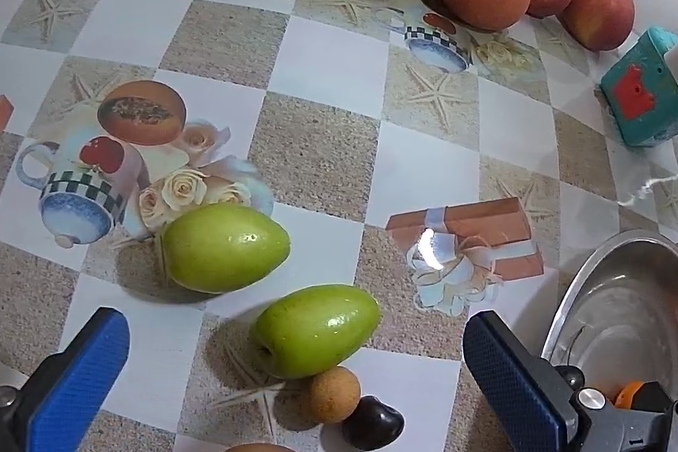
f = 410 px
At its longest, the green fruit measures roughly 5.4 centimetres.
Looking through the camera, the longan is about 15.4 centimetres away.
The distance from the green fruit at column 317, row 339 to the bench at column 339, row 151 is 10.4 centimetres.
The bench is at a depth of 21.6 centimetres.
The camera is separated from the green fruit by 15.2 centimetres.
